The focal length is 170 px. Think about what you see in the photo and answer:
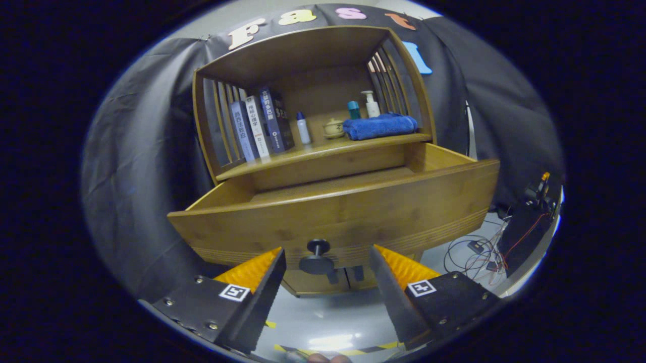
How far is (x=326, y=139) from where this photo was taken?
0.61 m

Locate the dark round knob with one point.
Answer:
(317, 257)

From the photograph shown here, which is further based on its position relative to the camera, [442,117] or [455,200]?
[442,117]

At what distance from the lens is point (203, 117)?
0.29 metres

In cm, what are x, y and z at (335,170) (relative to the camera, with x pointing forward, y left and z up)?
(45.4, -2.4, 5.7)

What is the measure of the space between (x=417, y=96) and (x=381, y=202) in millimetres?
339

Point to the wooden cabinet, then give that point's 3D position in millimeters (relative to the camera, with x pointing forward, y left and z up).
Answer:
(313, 151), at (349, 30, 91)

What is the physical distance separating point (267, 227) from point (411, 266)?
138 millimetres

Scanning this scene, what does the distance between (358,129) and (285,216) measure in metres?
0.30

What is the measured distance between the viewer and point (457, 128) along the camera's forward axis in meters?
0.69

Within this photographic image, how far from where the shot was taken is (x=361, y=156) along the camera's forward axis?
0.43 metres

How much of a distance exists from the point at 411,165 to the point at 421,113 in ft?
0.52

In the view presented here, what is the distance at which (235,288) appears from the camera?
0.06 meters

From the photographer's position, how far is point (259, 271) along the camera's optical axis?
9.3 centimetres

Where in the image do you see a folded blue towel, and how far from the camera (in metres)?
(379, 126), 0.348 metres

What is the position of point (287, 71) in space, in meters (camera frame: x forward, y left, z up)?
(0.486, 0.155, 0.534)

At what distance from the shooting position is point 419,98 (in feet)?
0.93

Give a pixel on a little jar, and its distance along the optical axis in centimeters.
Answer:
[333,128], 52.7 centimeters

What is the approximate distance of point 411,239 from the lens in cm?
16.2

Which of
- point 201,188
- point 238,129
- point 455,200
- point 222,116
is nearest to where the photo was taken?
point 455,200

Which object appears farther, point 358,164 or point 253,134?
point 253,134
